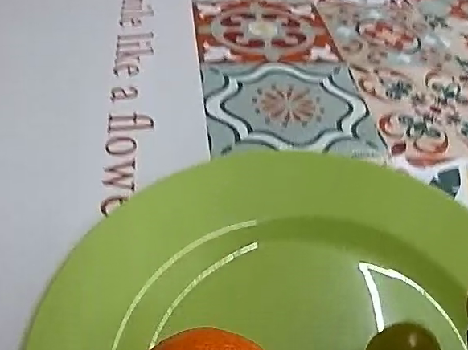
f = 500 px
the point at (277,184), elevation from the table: 0.018 meters.
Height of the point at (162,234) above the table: 0.018 meters.
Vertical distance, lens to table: 0.180 meters.
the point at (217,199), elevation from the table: 0.018 meters.
